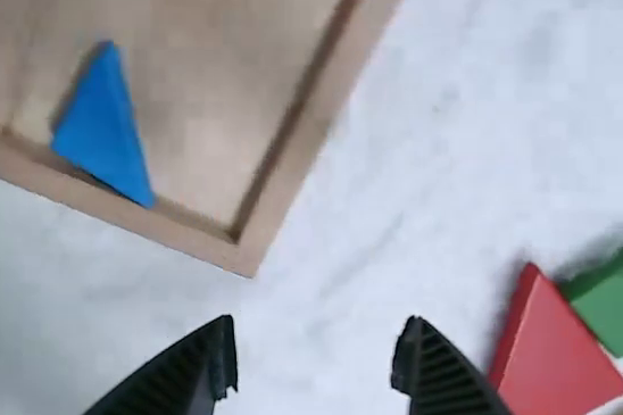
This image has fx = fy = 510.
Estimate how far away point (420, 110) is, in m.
0.153
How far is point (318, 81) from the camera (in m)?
0.143
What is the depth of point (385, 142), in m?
0.158
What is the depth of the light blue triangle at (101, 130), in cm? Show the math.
Actual span: about 2.6 cm
Endpoints: (50, 143), (136, 122)
Span in the image = sqrt((136 - 50)^2 + (143 - 122)^2) = 89 px
Distance from the camera = focal length * actual span / span in the image = 510 * 2.6 / 89 = 14.9 cm
